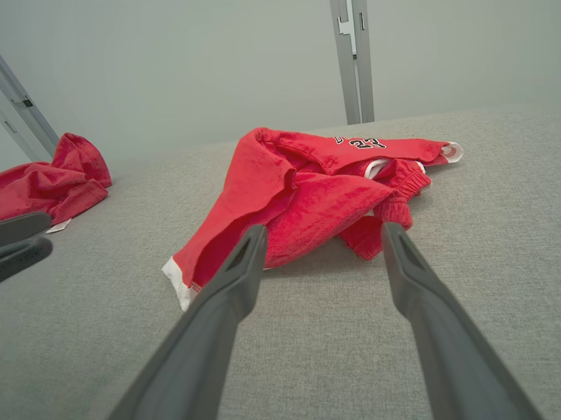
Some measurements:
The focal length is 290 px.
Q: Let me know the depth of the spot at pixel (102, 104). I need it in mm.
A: Roughly 923mm from the viewpoint.
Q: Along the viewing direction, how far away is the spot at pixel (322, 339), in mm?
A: Around 200mm.
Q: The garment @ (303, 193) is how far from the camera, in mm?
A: Maybe 234mm.
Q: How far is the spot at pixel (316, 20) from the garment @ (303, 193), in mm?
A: Approximately 602mm.
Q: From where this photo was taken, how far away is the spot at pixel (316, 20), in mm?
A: That's 652mm.
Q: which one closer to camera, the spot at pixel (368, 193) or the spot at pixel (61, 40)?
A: Pretty sure it's the spot at pixel (368, 193).
